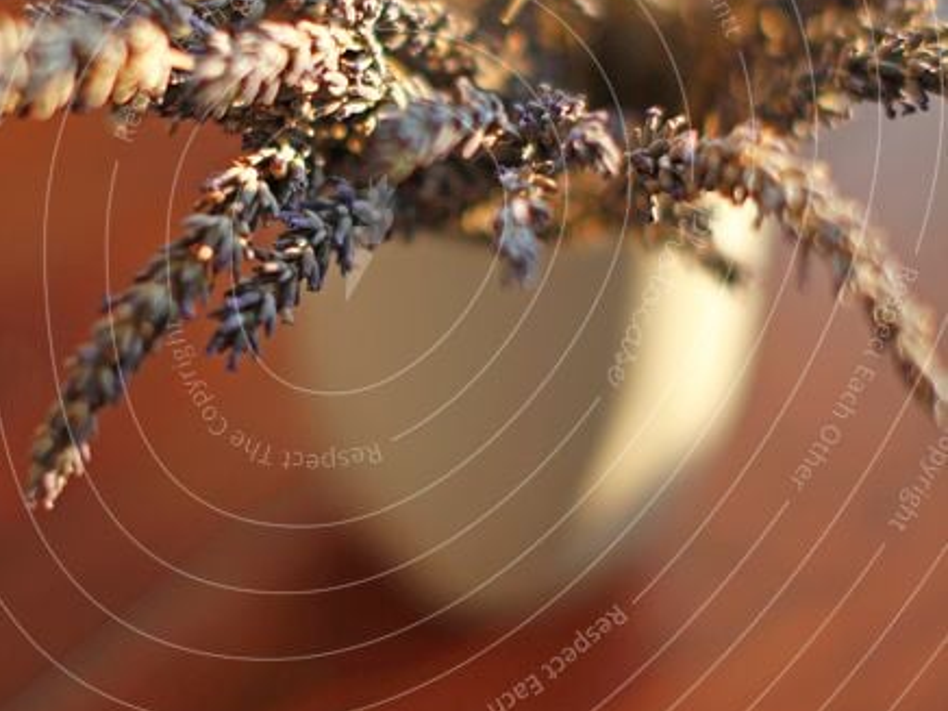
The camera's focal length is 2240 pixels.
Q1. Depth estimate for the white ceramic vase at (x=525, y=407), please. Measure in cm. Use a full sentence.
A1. From where the picture was taken, the white ceramic vase at (x=525, y=407) is about 38.0 cm away.

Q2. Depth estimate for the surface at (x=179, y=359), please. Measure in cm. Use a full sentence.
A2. From where the picture was taken, the surface at (x=179, y=359) is about 44.4 cm away.

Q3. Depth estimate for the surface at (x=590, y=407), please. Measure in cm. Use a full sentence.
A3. From where the picture was taken, the surface at (x=590, y=407) is about 37.7 cm away.

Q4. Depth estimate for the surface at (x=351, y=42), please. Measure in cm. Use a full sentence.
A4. From where the picture was taken, the surface at (x=351, y=42) is about 30.0 cm away.

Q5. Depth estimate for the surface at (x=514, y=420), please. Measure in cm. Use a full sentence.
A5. From where the picture was taken, the surface at (x=514, y=420) is about 38.1 cm away.

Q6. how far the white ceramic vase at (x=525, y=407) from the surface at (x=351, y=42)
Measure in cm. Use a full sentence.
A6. Measured in 3D, the distance from the white ceramic vase at (x=525, y=407) to the surface at (x=351, y=42) is 10.1 cm.

